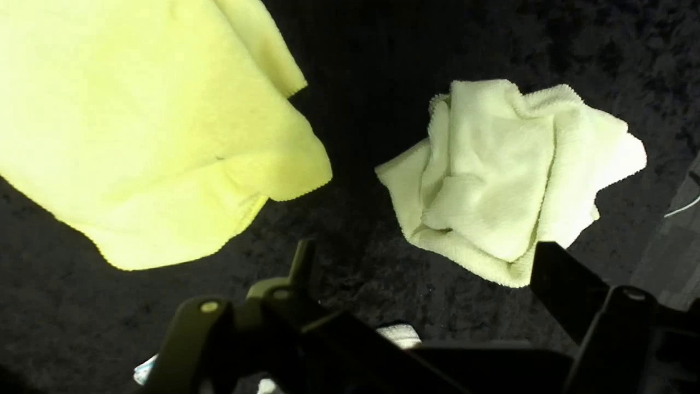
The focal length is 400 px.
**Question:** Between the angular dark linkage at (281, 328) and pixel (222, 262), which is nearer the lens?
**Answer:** the angular dark linkage at (281, 328)

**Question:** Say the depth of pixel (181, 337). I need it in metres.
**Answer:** approx. 0.096 m

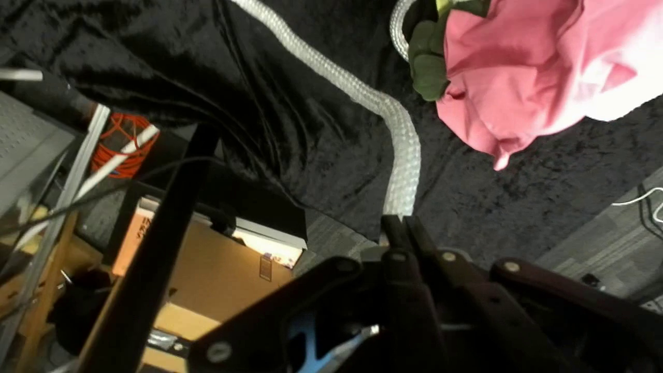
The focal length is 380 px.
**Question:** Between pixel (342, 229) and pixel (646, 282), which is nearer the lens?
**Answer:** pixel (342, 229)

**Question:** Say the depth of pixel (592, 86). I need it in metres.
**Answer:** approx. 0.302 m

